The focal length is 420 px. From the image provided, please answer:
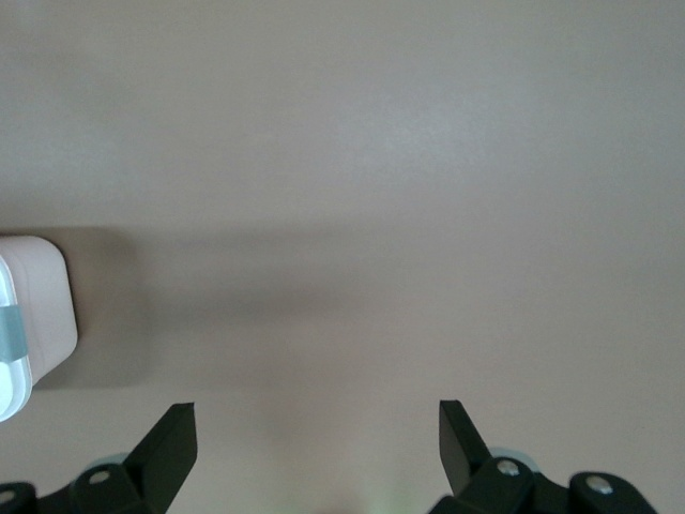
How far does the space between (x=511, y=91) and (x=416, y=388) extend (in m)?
0.448

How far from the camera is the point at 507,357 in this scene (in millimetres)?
625

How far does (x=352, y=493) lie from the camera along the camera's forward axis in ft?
2.229

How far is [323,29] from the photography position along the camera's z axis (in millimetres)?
545

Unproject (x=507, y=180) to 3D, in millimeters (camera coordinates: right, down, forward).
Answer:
(227, -109, 575)

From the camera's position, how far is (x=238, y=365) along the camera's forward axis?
642mm

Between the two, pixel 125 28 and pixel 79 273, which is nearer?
pixel 125 28

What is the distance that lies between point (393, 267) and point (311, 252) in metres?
0.120

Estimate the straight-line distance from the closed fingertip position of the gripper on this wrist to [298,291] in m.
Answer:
0.456

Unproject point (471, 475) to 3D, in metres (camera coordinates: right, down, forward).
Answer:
(0.036, 0.062, 0.117)

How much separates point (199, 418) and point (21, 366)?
0.857 feet

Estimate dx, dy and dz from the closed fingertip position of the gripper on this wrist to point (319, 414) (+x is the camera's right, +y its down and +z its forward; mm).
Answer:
(-29, 187, 490)

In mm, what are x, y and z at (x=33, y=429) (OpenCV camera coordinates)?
(-511, 281, 675)

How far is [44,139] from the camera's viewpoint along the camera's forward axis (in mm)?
584

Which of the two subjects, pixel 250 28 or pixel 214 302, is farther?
pixel 214 302

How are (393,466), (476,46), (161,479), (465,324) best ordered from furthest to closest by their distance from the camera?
1. (393,466)
2. (465,324)
3. (476,46)
4. (161,479)

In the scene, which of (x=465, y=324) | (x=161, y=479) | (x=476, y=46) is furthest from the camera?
(x=465, y=324)

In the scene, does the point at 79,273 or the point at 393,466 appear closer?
the point at 79,273

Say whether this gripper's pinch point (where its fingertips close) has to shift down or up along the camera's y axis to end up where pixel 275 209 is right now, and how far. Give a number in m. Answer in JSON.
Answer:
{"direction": "up", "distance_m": 0.130}

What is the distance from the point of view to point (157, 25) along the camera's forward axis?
1.805 ft

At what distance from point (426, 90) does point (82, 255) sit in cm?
55.2

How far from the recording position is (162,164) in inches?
23.07

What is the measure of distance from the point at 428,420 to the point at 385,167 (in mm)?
395

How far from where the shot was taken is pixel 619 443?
64.7cm

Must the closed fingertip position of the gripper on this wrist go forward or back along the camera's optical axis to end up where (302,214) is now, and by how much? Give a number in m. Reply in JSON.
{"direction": "forward", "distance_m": 0.430}

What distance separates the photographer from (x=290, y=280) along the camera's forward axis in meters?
0.613

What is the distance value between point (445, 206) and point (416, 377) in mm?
264
